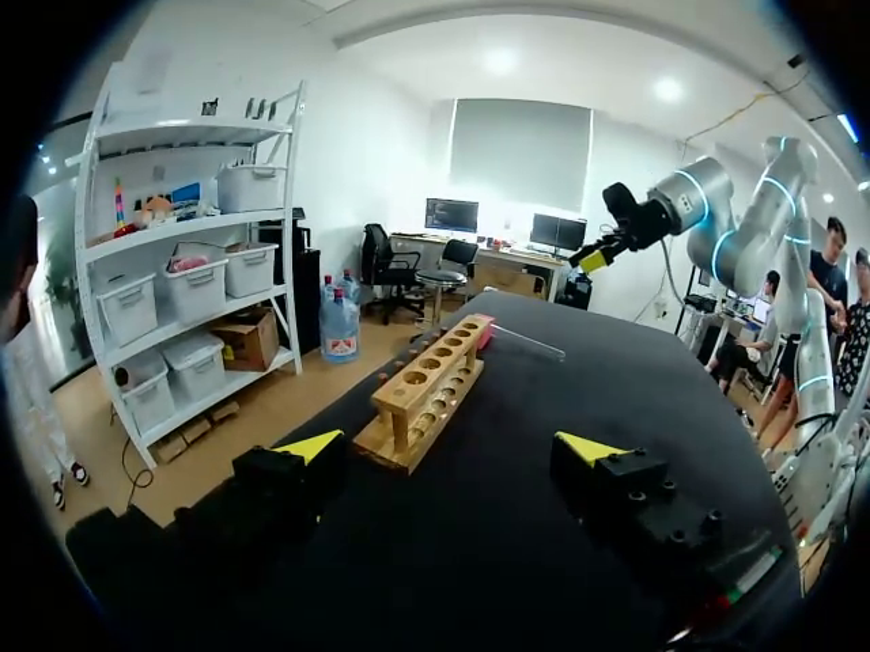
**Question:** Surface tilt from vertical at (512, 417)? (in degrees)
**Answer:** 90 degrees

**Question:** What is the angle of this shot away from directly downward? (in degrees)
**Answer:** 68 degrees

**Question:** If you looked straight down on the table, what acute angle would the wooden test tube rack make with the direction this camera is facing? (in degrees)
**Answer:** 25 degrees

